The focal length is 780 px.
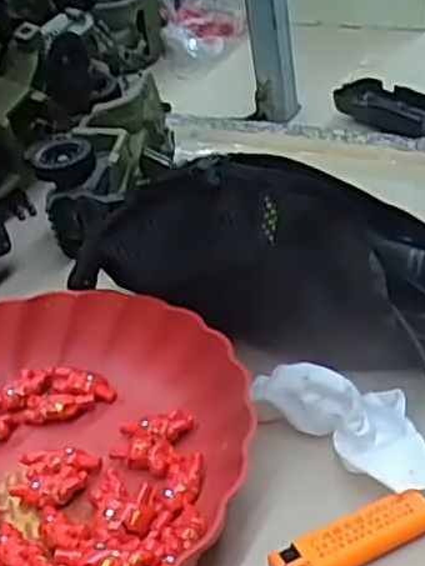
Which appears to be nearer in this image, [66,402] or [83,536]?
[83,536]

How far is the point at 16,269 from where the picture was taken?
2.039 ft

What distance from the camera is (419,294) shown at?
0.439 metres

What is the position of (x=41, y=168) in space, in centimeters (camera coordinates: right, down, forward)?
(-12.3, -8.2, 59.1)

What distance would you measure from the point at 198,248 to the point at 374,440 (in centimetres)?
14.0

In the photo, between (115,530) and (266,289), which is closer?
(115,530)

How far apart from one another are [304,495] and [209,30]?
791 mm

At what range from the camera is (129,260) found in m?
0.453

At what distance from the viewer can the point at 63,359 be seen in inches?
18.85

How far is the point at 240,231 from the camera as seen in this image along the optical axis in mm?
420

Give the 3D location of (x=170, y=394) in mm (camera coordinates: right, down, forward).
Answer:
(-24, 63, 442)

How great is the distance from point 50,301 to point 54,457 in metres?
0.109

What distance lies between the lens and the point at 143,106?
679 millimetres

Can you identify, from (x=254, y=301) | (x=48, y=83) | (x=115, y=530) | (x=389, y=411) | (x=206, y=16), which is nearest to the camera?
(x=115, y=530)

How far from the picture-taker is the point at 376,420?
0.405 metres

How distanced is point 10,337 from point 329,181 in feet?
0.698

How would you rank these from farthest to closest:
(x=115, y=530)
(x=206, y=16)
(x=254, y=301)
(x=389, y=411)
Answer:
(x=206, y=16), (x=254, y=301), (x=389, y=411), (x=115, y=530)

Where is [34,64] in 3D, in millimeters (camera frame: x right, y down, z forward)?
(-146, -178, 685)

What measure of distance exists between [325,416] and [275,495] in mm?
51

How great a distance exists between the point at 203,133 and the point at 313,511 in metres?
0.496

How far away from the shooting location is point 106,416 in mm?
459

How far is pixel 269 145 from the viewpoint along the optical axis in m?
0.769

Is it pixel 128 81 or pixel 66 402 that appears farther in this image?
pixel 128 81
